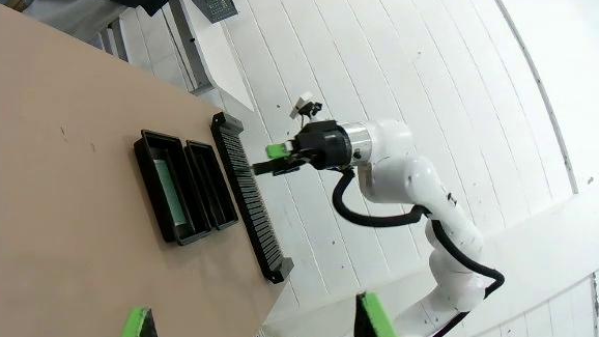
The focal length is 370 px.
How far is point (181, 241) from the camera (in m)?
0.577
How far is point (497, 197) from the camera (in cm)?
188.1
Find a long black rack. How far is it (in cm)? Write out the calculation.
Position in the image: (252, 212)
Edges: (220, 113), (282, 281)
Span in the image = sqrt((282 - 220)^2 + (281 - 113)^2) = 179 px
Real span ≈ 47.6 cm
Distance from the camera = focal length * real span / span in the image = 370 * 47.6 / 179 = 98.4 cm
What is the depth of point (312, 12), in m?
2.127
